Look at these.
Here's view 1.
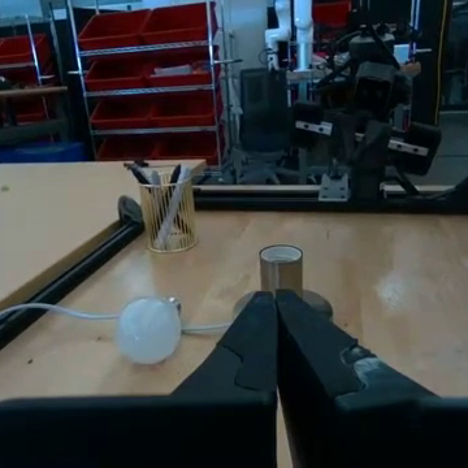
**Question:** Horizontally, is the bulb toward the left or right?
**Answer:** left

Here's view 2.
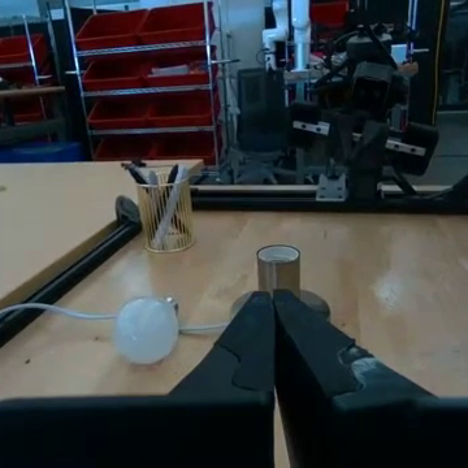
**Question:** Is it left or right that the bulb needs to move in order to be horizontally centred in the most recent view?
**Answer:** right

